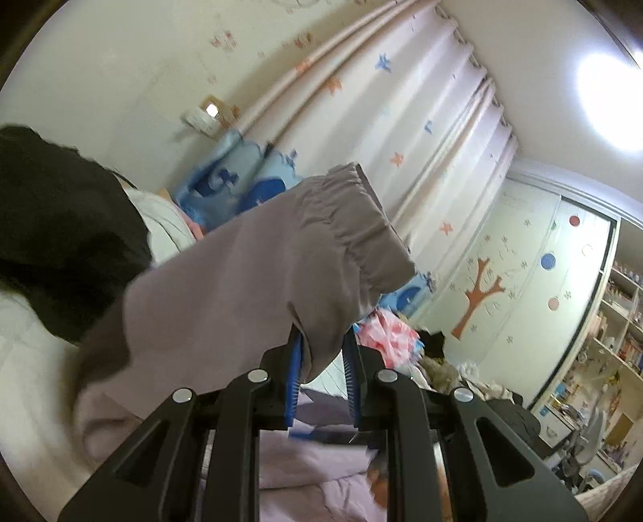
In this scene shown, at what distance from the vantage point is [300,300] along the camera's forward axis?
107mm

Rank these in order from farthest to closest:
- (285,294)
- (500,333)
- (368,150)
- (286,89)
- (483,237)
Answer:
(483,237)
(500,333)
(368,150)
(286,89)
(285,294)

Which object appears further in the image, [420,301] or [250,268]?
[420,301]

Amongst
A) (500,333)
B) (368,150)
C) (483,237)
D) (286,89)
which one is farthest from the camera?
(483,237)

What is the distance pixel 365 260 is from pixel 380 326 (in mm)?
1104

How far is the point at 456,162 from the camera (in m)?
1.213

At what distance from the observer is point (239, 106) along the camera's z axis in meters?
0.828

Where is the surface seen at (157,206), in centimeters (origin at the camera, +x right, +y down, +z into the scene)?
(-48.5, -18.3, 59.1)

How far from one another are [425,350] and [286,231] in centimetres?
181.2

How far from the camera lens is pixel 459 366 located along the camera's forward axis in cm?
147.8

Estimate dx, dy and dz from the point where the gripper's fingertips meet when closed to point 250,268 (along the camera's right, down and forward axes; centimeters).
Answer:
(-3.7, -3.5, -0.5)

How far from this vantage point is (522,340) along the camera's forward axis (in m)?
1.294

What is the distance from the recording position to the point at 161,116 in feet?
2.276

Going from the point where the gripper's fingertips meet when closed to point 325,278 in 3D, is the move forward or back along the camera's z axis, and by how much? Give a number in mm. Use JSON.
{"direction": "back", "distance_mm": 26}

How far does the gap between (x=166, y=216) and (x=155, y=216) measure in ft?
0.154

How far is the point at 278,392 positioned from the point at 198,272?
0.093 metres

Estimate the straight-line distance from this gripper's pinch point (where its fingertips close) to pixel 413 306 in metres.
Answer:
1.703

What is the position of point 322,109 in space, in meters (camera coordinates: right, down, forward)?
(-0.001, -0.655, 0.863)

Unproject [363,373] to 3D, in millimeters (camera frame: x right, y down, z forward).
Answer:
(14, 36, 79)

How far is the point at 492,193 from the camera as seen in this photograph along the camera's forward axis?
1.554 m

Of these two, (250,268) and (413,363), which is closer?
(250,268)

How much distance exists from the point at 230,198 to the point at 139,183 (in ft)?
1.383

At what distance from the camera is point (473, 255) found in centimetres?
181.9

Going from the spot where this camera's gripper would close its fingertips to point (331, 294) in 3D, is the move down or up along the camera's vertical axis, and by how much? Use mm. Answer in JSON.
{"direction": "up", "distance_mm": 24}

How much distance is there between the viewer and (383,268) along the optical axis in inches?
3.99

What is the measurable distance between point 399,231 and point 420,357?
2.353 feet

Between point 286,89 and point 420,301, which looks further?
point 420,301
